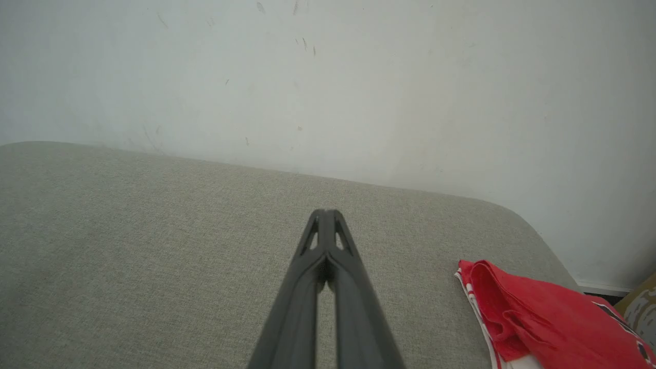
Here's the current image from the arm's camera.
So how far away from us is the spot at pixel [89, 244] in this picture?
272 mm.

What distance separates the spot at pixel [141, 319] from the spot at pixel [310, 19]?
475 mm.

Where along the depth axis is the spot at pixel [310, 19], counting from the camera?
433 mm.

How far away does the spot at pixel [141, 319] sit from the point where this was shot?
214 mm.

